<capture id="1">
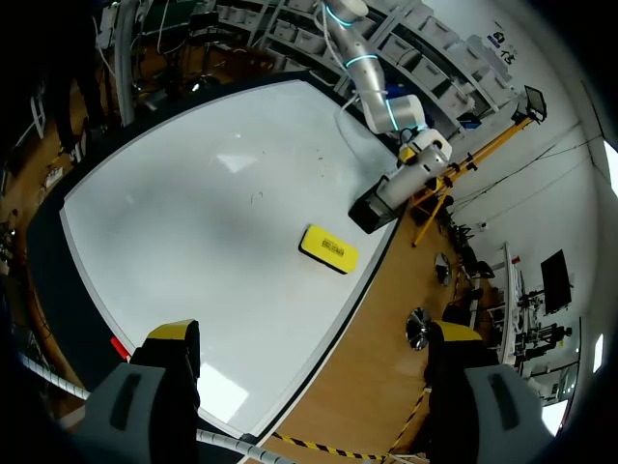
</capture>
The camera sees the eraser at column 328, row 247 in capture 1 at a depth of 0.364 meters.
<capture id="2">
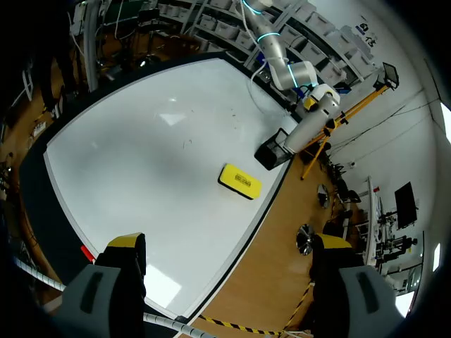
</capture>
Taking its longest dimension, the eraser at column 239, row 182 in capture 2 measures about 0.117 meters.
